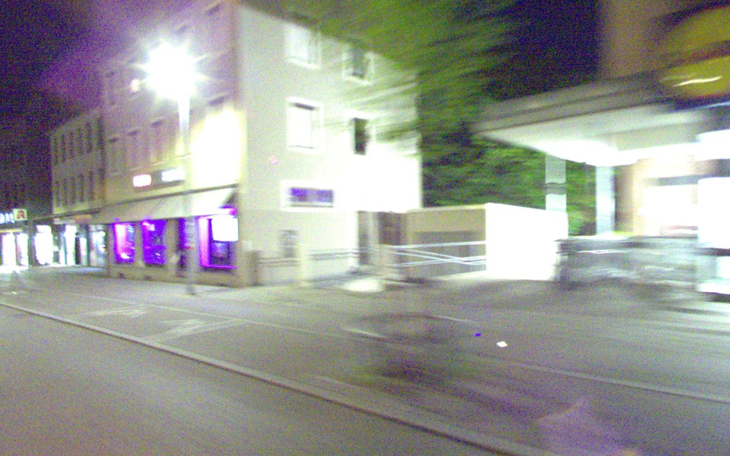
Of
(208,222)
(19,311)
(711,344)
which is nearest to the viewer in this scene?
(711,344)

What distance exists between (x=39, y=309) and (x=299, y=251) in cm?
720

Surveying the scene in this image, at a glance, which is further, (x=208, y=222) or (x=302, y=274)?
(x=208, y=222)

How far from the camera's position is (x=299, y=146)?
16.2 meters

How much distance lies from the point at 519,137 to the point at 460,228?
6355 millimetres

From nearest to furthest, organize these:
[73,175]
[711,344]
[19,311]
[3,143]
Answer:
[711,344]
[19,311]
[73,175]
[3,143]

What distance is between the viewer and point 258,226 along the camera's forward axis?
15.0m

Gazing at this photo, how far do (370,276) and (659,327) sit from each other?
36.1 ft

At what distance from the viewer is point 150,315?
1043cm

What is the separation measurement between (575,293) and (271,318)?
6059 mm

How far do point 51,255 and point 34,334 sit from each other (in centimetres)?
3447

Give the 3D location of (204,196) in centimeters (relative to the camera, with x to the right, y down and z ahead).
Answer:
(-513, -96, 1575)

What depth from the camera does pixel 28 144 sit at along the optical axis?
118 feet

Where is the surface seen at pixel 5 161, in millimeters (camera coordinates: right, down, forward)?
(-28584, -5137, 39390)

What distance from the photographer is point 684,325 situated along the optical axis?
6.72m

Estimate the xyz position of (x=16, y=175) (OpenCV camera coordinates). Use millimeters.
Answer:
(-26575, -3858, 37793)

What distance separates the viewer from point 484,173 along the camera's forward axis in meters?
22.1

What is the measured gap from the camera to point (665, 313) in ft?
24.4

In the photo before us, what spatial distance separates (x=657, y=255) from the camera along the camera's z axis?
1055cm

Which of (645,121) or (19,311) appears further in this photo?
(19,311)

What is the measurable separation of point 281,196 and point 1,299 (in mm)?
9305

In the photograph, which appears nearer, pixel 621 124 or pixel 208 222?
pixel 621 124

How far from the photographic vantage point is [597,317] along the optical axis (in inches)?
300
